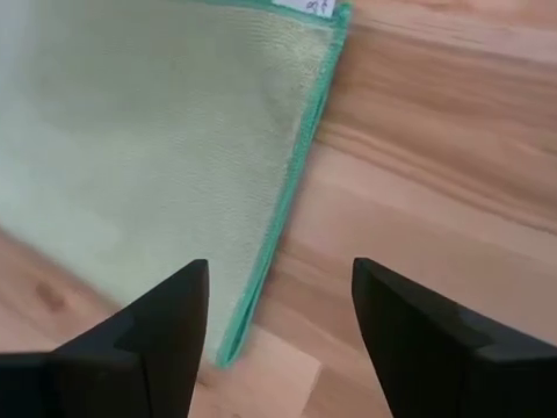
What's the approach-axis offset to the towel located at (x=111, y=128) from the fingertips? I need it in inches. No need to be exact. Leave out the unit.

6

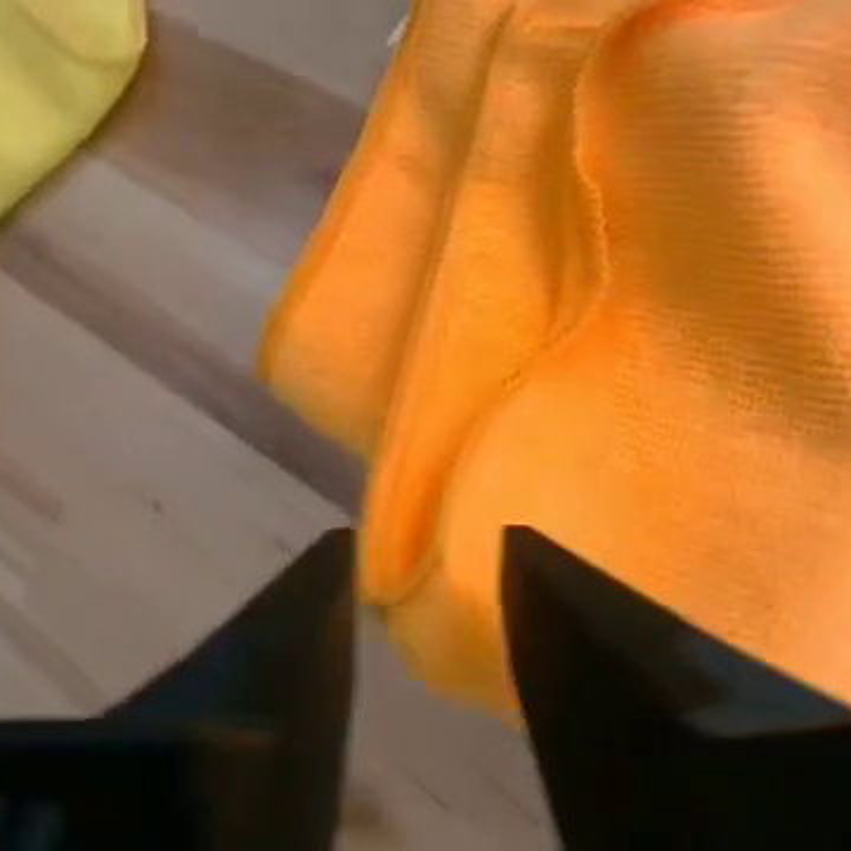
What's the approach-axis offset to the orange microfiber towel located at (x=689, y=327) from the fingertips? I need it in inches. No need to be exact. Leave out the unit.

2

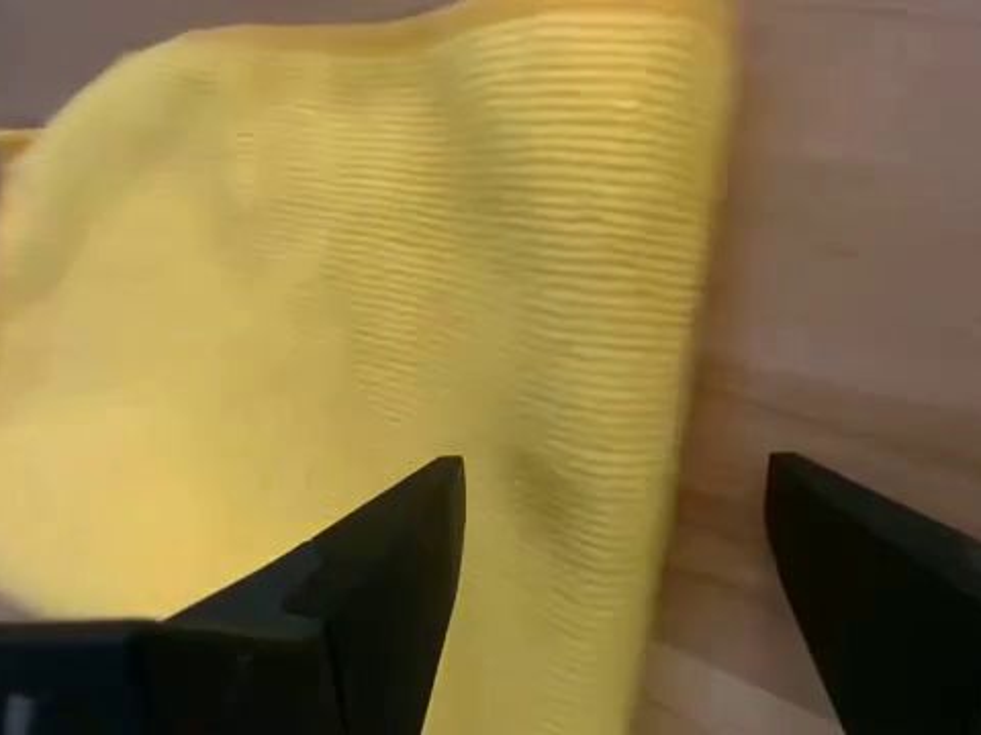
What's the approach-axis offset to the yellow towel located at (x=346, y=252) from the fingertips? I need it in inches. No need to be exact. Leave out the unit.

2

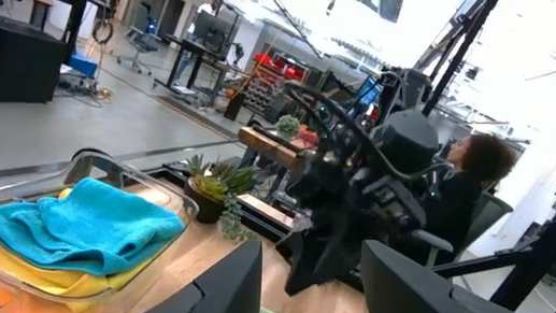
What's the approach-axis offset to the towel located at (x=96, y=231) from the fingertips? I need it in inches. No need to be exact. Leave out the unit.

10

